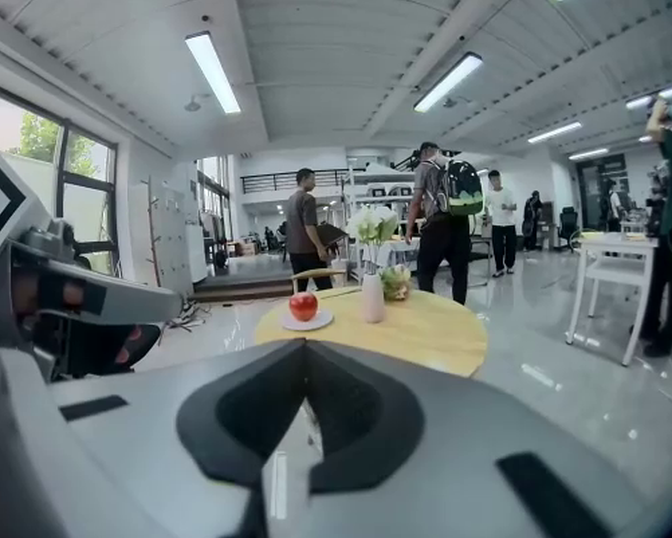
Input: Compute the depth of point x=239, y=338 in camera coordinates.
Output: roughly 183.1 centimeters
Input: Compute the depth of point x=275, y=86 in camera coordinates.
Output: roughly 185.7 centimeters
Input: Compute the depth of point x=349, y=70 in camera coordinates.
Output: roughly 174.9 centimeters
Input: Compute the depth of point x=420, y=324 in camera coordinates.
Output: roughly 49.3 centimeters
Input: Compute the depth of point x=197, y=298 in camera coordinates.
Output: roughly 276.5 centimeters
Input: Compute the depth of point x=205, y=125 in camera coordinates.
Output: roughly 230.8 centimeters
